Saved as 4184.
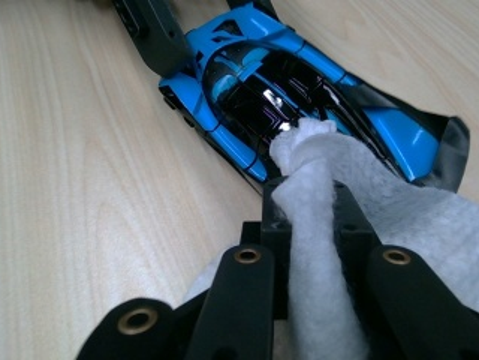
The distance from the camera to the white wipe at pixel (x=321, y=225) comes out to 8 centimetres.
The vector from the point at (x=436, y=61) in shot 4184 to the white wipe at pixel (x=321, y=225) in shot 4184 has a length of 18 centimetres.
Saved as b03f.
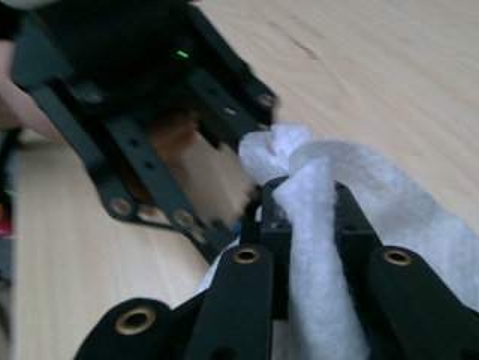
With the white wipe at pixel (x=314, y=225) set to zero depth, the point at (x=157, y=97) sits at 6 centimetres.
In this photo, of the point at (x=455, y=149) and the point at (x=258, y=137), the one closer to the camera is the point at (x=258, y=137).
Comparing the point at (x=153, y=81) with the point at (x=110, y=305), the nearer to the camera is the point at (x=153, y=81).
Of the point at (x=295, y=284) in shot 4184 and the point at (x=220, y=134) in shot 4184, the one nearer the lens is the point at (x=295, y=284) in shot 4184.
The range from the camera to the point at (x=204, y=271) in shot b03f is 18 centimetres.
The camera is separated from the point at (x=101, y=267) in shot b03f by 20 centimetres.
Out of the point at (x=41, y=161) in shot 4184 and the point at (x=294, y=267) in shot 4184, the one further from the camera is the point at (x=41, y=161) in shot 4184.
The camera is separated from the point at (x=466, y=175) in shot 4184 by 15 centimetres.
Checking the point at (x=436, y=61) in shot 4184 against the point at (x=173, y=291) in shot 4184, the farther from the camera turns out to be the point at (x=436, y=61) in shot 4184.
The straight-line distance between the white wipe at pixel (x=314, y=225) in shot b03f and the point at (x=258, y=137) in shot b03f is 5 centimetres.
